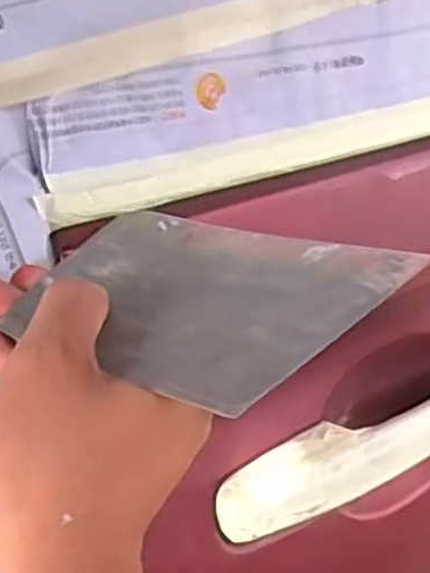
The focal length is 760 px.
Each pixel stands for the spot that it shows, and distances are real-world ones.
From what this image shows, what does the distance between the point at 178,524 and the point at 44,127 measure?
0.213 m

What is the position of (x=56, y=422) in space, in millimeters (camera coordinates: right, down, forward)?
(-48, 41, 225)

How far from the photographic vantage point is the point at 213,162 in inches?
14.56

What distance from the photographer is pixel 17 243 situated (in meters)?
0.323

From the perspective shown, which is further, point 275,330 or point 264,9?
point 264,9

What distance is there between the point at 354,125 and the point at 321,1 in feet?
0.210

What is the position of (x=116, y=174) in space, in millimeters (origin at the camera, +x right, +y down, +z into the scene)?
(-44, -50, 346)

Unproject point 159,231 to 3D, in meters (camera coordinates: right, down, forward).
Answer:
(-0.024, -0.024, 0.331)

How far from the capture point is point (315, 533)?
455mm

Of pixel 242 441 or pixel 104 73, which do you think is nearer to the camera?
pixel 104 73

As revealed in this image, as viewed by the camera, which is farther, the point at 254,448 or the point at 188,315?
the point at 254,448

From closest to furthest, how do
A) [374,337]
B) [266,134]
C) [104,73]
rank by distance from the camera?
[104,73] → [266,134] → [374,337]

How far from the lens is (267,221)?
0.391 meters

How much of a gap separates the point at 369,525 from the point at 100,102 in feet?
1.015

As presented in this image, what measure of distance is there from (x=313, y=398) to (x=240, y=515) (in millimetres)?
81

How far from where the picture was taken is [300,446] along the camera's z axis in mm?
423

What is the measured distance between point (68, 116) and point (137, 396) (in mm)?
151

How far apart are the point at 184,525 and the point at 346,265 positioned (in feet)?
0.636

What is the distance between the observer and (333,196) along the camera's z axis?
412 mm

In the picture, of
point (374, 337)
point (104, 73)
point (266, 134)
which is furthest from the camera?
point (374, 337)

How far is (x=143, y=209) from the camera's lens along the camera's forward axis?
0.351 metres

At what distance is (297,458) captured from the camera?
417 millimetres

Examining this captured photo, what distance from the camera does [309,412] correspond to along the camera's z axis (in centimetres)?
43.9
